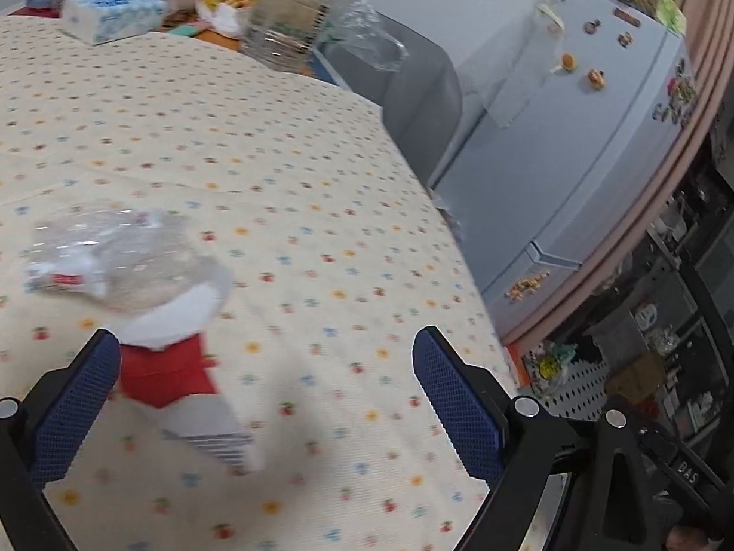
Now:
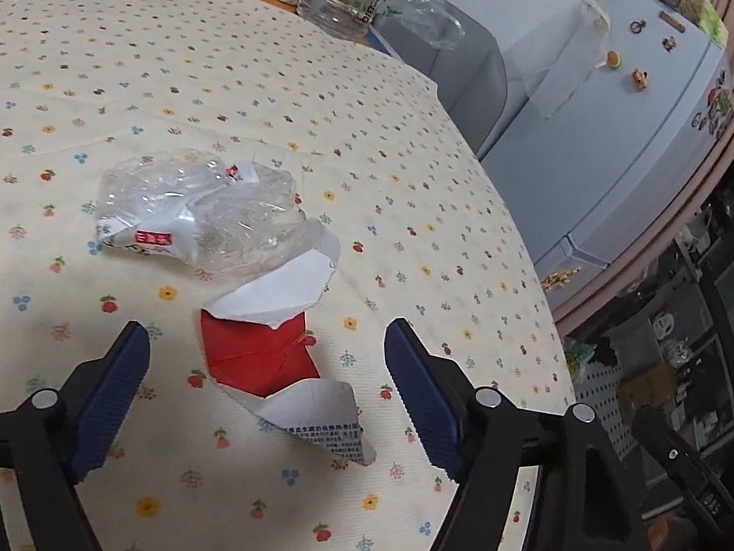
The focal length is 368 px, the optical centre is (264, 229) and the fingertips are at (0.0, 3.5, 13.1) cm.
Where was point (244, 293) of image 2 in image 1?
[142, 323]
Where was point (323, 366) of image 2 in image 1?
[223, 385]
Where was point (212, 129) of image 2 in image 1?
[136, 177]
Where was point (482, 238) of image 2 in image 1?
[410, 258]
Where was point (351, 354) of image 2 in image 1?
[252, 374]
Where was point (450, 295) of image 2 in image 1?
[366, 316]
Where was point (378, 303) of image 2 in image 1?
[284, 328]
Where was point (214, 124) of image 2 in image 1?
[139, 172]
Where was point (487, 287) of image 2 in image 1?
[411, 306]
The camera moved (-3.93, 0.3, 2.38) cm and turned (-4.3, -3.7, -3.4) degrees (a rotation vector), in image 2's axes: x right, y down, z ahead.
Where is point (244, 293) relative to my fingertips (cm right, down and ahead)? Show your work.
Match in image 1: (142, 323)
Lens distortion: too large to triangulate
Estimated depth: about 13.8 cm
Right of the camera = (x - centre x) * depth / focal length = (244 - 264) * 13.8 / 368 = -0.8 cm
Down from the camera = (y - centre y) * depth / focal length = (293 - 229) * 13.8 / 368 = 2.4 cm
Offset = (right, down, depth) - fingertips = (-0.8, 2.4, 13.8) - (0.0, 3.5, 13.1) = (-0.8, -1.1, 0.7) cm
Would closing now pinch that exact spot? maybe
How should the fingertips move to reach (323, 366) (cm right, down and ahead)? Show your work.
Match in image 1: (223, 385)
Lens distortion: too large to triangulate
Estimated depth: about 15.4 cm
Right of the camera: about 2.6 cm
Down from the camera: about 6.1 cm
Offset = (right, down, depth) - fingertips = (2.6, 6.1, 15.4) - (0.0, 3.5, 13.1) = (2.6, 2.6, 2.3) cm
Would closing now pinch that exact spot? no
